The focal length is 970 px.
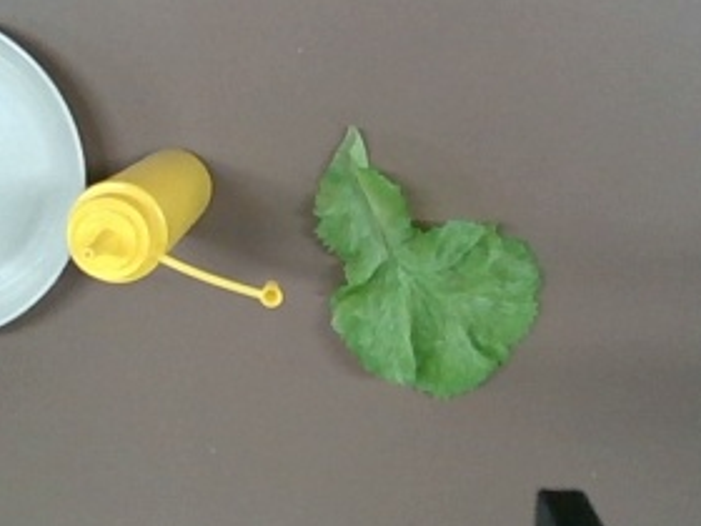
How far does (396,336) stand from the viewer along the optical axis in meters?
0.578

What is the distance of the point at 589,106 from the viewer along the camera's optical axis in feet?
1.852

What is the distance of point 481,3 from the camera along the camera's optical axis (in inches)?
21.67

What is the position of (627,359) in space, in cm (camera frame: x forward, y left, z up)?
(60.3, -16.8, -5.7)

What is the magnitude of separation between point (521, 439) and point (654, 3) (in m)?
0.275

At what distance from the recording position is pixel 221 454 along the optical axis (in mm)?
623

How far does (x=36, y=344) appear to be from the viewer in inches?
23.87

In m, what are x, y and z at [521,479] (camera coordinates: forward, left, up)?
(0.623, -0.106, -0.133)

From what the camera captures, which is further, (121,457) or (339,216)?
(121,457)

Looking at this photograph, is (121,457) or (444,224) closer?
(444,224)

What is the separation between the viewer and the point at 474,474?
62.3 cm

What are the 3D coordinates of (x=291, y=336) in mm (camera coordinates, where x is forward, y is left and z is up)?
(603, 37, -44)

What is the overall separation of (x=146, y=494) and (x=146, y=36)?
0.947 ft

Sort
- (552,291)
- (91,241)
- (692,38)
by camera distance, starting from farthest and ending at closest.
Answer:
(552,291), (692,38), (91,241)

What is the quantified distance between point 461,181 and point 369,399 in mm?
147

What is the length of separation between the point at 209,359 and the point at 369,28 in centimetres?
22.5

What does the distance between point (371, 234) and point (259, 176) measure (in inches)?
2.99

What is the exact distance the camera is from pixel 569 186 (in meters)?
0.577

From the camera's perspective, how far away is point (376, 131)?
0.570 m

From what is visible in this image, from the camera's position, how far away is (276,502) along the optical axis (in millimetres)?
630

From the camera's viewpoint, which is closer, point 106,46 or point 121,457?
point 106,46

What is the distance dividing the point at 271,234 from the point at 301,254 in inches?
0.86

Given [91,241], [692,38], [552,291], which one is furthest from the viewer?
[552,291]
